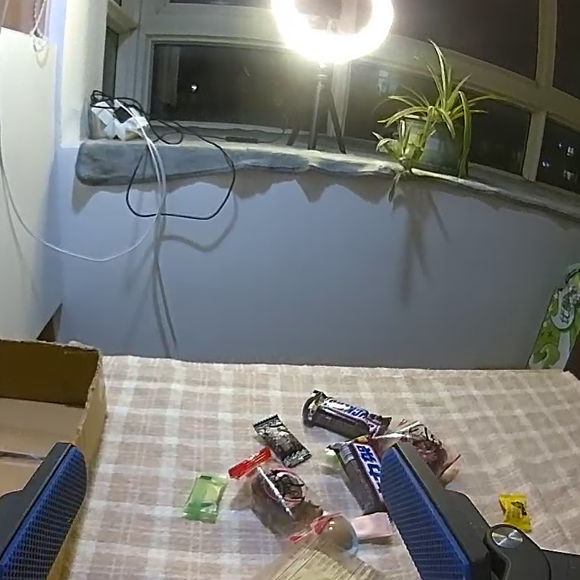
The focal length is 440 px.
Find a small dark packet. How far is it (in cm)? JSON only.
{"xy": [271, 429], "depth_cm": 37.2}
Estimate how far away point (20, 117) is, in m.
0.551
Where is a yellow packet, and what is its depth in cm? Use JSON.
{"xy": [514, 508], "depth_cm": 29.3}
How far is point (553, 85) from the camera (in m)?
1.269
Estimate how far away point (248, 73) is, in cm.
134.1
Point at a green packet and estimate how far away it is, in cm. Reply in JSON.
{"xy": [208, 487], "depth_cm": 31.6}
